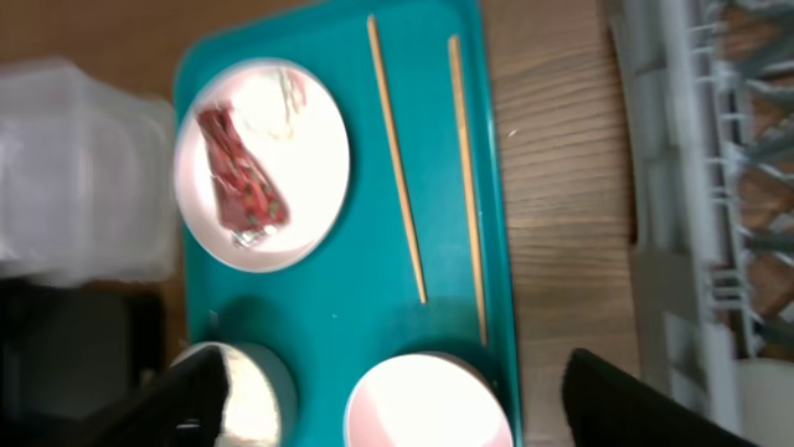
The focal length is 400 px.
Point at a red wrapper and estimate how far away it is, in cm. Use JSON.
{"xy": [252, 209], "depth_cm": 35.7}
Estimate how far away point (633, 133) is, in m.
0.25
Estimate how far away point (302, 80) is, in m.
0.35
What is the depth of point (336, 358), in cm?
35.2
